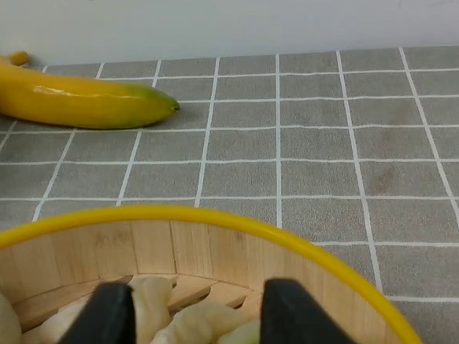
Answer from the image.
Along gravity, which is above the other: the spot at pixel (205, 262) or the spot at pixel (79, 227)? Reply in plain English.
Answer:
The spot at pixel (79, 227) is higher.
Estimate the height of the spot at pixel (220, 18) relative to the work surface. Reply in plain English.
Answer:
It's 1.2 inches up.
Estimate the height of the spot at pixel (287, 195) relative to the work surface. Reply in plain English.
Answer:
Its height is 0.0 inches.
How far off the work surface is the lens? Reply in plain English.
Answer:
It's 10.2 inches up.
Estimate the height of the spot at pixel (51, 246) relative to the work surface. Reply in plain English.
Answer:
Its height is 1.9 inches.
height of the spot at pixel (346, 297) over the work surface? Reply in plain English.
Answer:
It's 1.8 inches up.
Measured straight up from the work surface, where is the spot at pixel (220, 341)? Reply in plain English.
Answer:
It's 1.4 inches up.
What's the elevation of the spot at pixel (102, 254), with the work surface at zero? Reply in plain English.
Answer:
It's 1.5 inches up.
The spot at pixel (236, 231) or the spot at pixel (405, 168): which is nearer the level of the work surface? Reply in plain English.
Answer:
The spot at pixel (405, 168) is lower.
